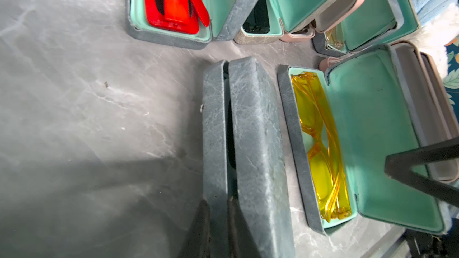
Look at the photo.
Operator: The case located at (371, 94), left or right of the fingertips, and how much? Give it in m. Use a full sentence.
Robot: The horizontal offset in the image from the tool tip to the case located at (371, 94) is 0.159 m to the right.
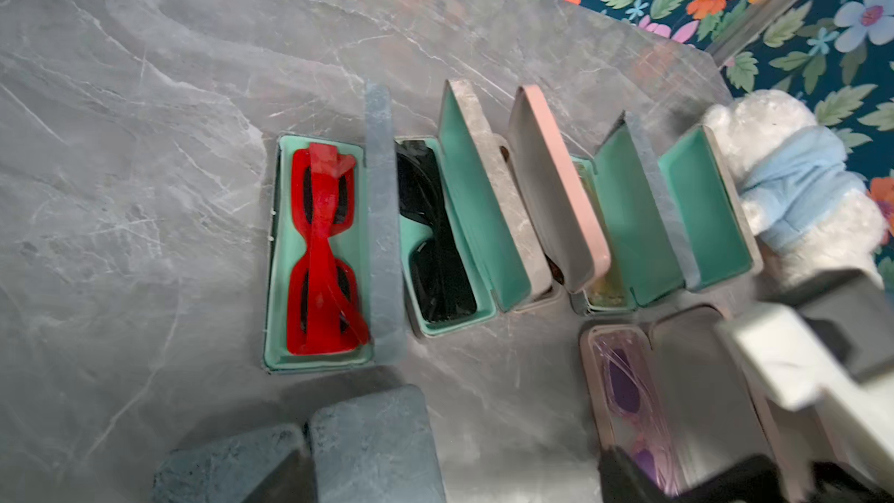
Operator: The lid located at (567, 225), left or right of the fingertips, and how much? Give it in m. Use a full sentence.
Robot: The horizontal offset in the image from the tool tip to the lid located at (567, 225) is 0.075 m to the right.
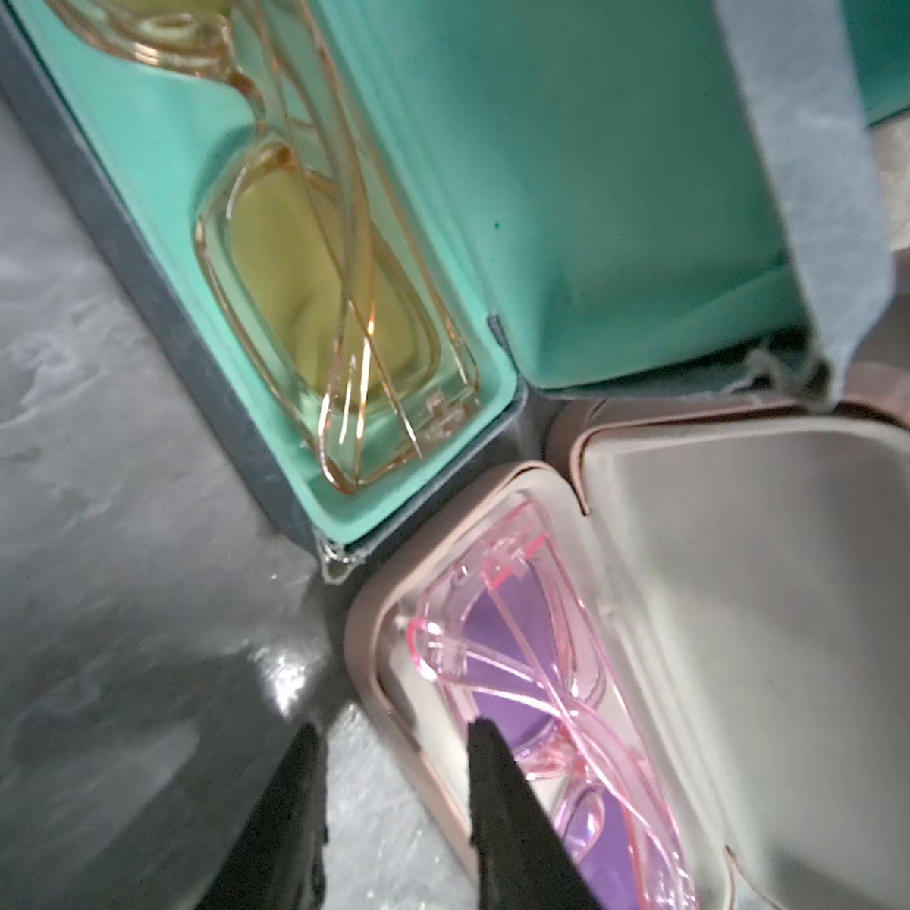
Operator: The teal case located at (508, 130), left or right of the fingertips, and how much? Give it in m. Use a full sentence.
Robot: The horizontal offset in the image from the tool tip to the teal case located at (508, 130) is 0.016 m to the right.
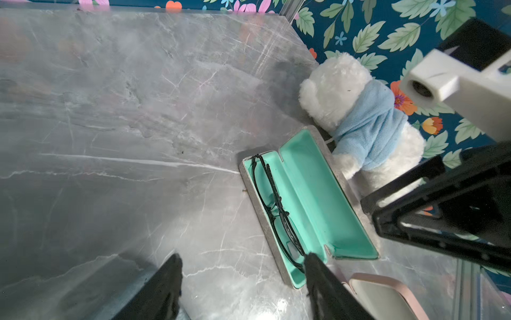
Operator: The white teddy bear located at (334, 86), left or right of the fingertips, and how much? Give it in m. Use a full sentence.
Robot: The horizontal offset in the image from the tool tip to the white teddy bear located at (334, 86) is 0.135 m to the right.
